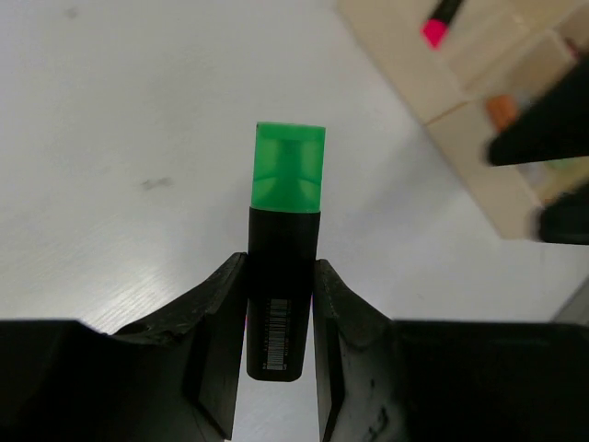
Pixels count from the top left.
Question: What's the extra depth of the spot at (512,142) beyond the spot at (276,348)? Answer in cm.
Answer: 4.8 cm

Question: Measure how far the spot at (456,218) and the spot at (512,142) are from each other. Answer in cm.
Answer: 22.2 cm

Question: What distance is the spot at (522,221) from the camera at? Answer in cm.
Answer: 38.5 cm

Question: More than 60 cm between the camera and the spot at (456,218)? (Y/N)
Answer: N

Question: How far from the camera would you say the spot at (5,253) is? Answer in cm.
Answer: 27.9 cm

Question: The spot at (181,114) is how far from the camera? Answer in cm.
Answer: 32.7 cm

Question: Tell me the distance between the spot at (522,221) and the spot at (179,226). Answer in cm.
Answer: 35.2 cm

